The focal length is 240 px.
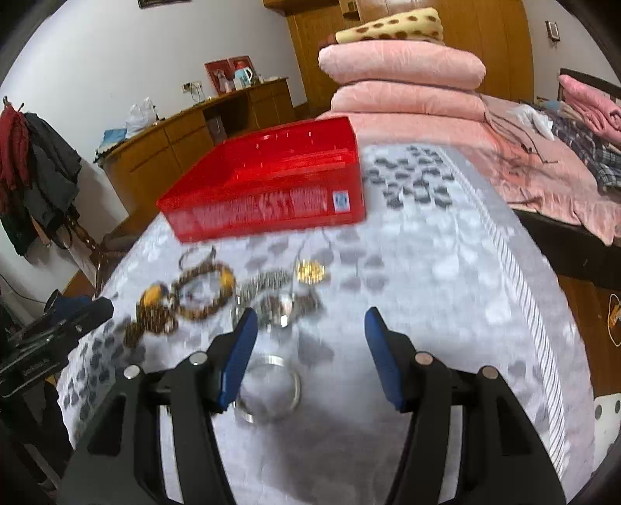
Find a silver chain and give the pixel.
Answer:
(267, 281)

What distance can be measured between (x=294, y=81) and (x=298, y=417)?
407.8cm

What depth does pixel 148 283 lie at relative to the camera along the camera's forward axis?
24.2 centimetres

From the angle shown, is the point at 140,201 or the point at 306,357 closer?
the point at 306,357

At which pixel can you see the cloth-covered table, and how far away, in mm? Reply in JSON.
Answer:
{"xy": [445, 292], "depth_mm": 161}

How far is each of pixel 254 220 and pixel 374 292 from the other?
0.144m

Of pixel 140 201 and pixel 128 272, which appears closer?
pixel 128 272

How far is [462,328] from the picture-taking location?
0.137 metres

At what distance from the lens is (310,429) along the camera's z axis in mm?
114

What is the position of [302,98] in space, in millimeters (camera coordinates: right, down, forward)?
(-161, -2569, 3321)

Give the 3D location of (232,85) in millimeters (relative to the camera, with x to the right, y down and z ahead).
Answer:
(-763, -1629, 1776)

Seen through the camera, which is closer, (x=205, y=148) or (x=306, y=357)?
(x=306, y=357)

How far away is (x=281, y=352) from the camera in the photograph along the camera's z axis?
0.157 m

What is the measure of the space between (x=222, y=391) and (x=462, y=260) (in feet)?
0.658

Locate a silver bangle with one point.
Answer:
(271, 388)

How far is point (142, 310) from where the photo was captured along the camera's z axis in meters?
0.199

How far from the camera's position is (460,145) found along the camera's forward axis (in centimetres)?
54.8

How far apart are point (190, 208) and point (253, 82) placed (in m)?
2.402

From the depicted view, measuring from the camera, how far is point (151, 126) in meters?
1.156

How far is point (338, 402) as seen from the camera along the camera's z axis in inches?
4.88
